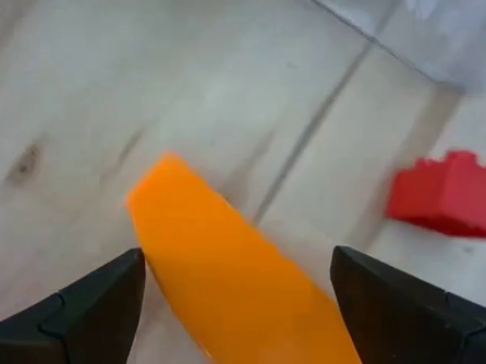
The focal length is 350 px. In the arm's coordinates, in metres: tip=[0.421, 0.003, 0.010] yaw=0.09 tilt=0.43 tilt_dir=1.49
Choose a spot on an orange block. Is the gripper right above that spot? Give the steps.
Orange block: at (233, 278)
Spot straight below the gripper: (241, 261)
Offset right in the picture ~ -0.003 m
Offset up in the picture ~ -0.006 m
Picture right, in the arm's axes = (cos(yaw), sin(yaw)) = (cos(0.09), sin(0.09)) = (0.996, 0.090)
Picture up, in the arm's axes = (-sin(yaw), cos(yaw)) = (-0.090, 0.996)
Move = offset right * picture right + offset up * picture up = -0.003 * (0.996, 0.090) + (-0.006) * (-0.090, 0.996) = (-0.002, -0.006) m
Goal = tip + move = (0.421, 0.003) + (-0.002, -0.006) = (0.419, -0.003) m
Distance to move = sqrt((-0.002)**2 + (-0.006)**2) = 0.006 m
Lined up (within 0.02 m)? 0.006 < 0.02, so yes
